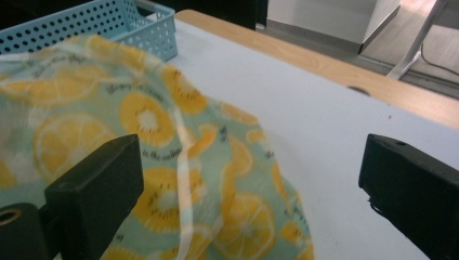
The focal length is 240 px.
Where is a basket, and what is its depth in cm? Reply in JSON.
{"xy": [108, 18], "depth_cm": 53.1}
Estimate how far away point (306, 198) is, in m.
0.259
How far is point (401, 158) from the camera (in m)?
0.075
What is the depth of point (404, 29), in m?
1.807
